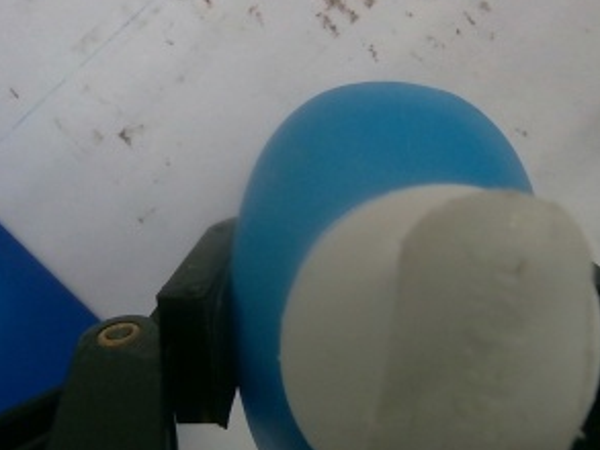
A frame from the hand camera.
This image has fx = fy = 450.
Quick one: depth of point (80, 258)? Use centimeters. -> 23.3 cm
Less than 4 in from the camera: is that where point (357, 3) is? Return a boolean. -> false
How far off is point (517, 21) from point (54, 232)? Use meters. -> 0.260 m
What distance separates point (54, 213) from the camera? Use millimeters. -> 232 mm
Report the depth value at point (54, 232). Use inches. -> 9.2 in
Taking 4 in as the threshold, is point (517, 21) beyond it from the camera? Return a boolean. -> true
